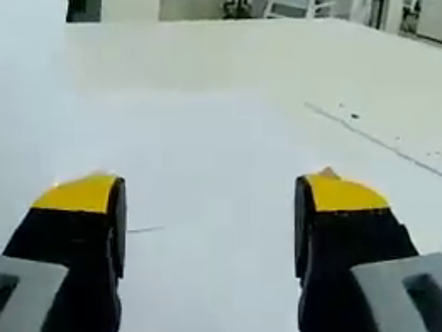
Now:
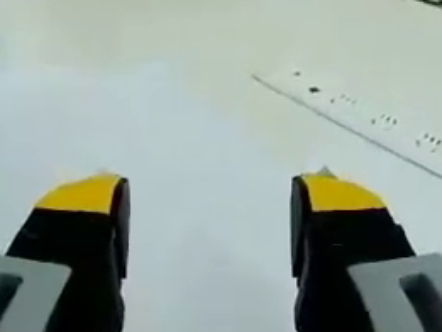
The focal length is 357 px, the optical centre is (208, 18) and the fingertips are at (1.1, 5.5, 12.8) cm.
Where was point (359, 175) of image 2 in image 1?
[363, 177]
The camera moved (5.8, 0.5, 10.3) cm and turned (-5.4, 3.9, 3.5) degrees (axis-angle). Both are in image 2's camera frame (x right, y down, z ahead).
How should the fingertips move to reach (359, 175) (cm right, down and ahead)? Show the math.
Same point in image 1: (363, 177)
Lens distortion: too large to triangulate
Depth by eye: about 19.2 cm
Right of the camera: about 9.4 cm
Down from the camera: about 9.8 cm
From the fingertips = (right, down, depth) - fingertips = (9.4, 9.8, 19.2) - (1.1, 5.5, 12.8) = (8.3, 4.3, 6.4) cm
Between the fingers? no
